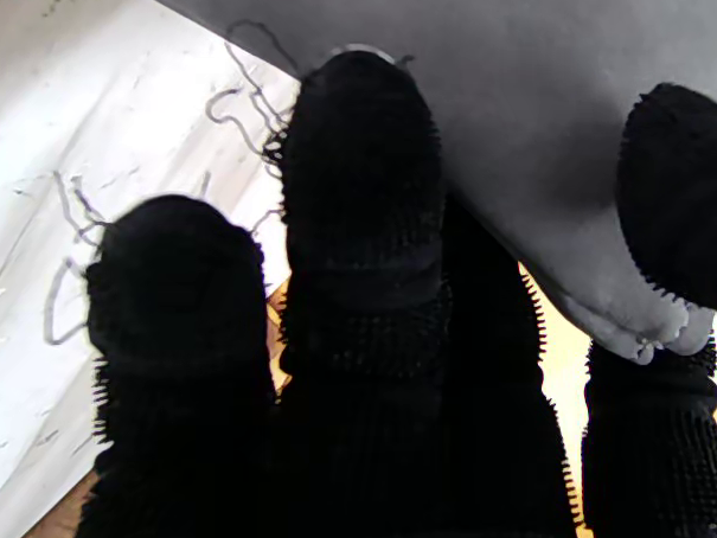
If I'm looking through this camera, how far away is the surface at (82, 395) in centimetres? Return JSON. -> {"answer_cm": 42.6}
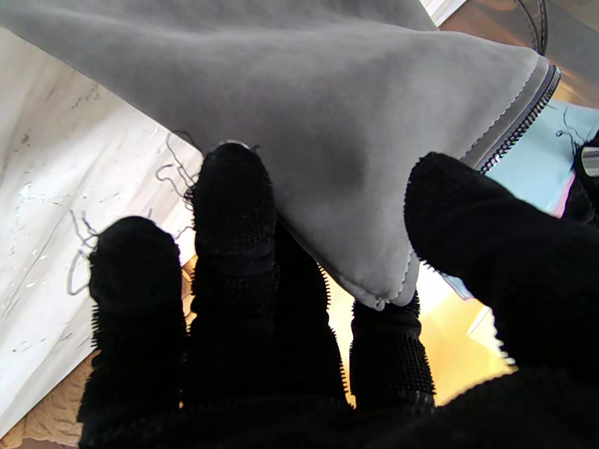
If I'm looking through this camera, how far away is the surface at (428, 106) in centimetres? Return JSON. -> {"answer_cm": 12.3}
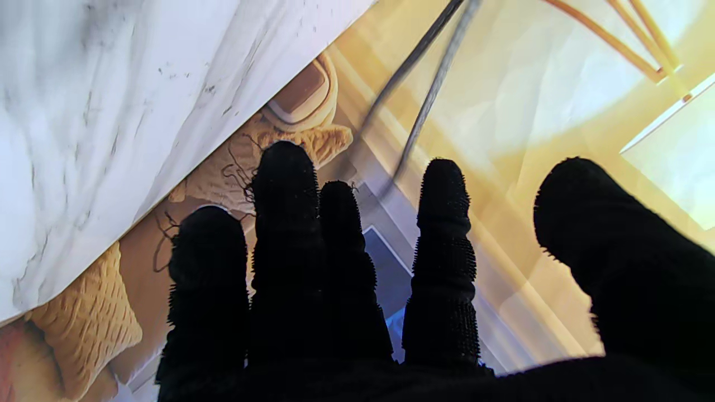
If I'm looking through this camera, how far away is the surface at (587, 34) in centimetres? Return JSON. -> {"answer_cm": 41.8}
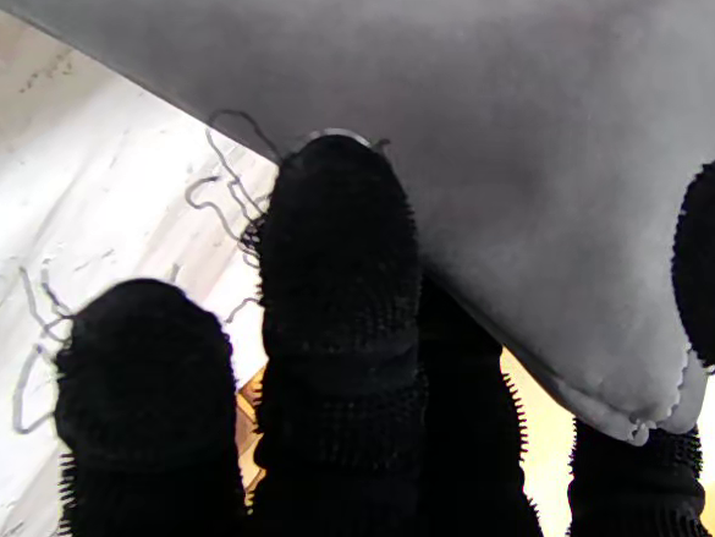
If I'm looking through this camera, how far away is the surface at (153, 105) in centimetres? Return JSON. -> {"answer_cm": 22.5}
